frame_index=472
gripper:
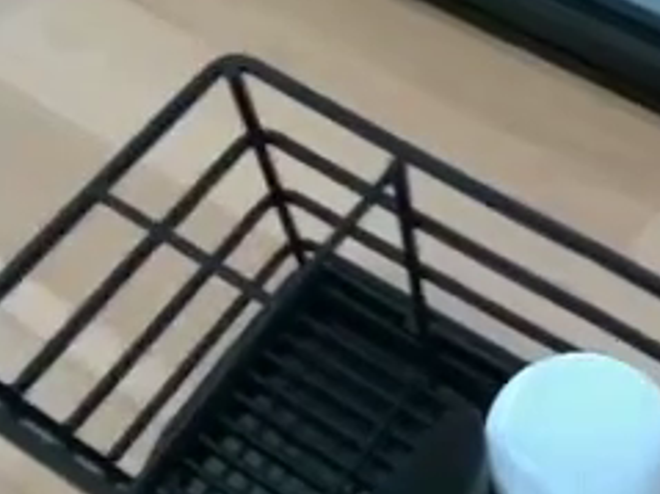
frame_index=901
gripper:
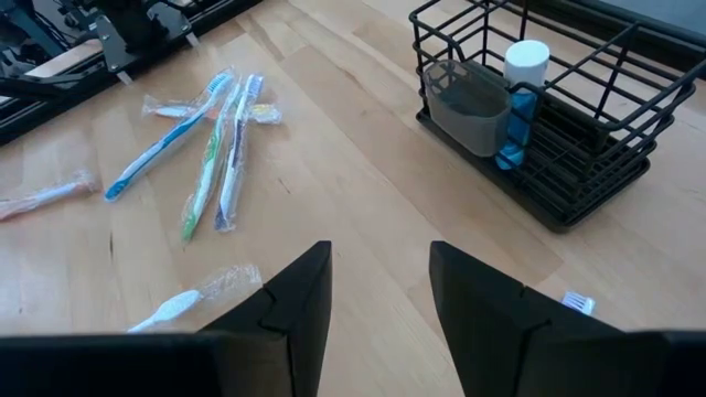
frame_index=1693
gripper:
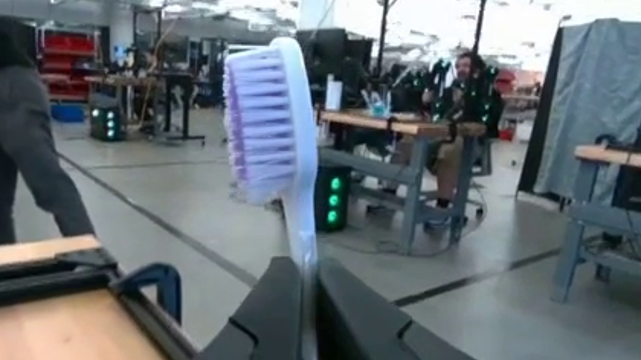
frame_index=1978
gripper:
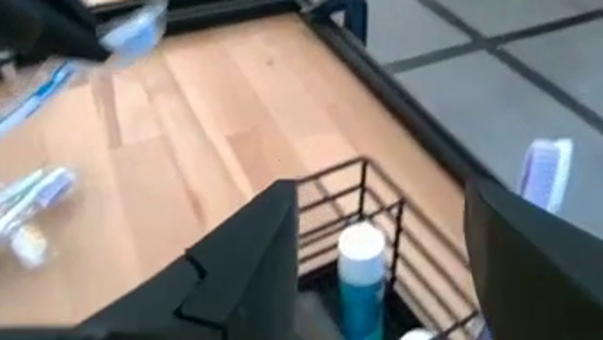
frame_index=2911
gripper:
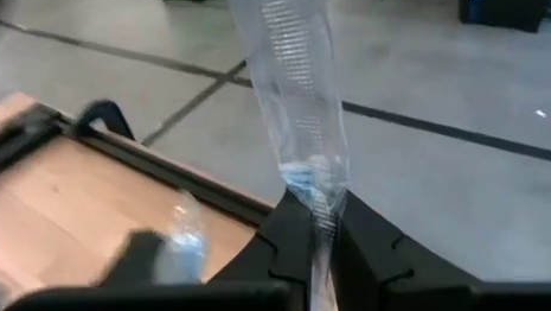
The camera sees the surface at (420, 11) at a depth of 102.2in.
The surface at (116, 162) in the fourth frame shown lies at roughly 18.8in from the camera.
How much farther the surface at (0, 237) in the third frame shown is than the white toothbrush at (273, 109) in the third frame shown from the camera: 75.3in.
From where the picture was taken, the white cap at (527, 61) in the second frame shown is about 7.6in away.
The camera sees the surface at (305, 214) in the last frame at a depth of 3.4in.
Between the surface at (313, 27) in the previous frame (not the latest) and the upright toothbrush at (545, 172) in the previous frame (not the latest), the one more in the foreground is the upright toothbrush at (545, 172) in the previous frame (not the latest).
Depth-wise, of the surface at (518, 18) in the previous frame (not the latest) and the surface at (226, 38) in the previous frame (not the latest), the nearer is the surface at (226, 38) in the previous frame (not the latest).
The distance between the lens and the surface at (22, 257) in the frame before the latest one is 16.0in.
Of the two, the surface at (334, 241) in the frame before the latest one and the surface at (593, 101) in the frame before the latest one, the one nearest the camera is the surface at (334, 241) in the frame before the latest one.
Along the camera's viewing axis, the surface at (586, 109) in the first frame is 10.8in out.
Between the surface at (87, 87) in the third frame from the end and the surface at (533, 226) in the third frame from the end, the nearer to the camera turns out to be the surface at (533, 226) in the third frame from the end.
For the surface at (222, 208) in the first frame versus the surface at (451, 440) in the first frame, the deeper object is the surface at (222, 208) in the first frame.
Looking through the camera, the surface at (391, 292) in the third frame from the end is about 106.1in away.
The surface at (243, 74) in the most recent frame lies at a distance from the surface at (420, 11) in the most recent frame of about 52.8in.
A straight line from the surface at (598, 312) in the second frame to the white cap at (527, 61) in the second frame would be 5.9in long.
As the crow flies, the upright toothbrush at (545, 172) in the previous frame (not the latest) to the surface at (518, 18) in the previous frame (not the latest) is 95.9in.
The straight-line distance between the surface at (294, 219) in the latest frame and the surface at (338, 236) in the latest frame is 0.5in.
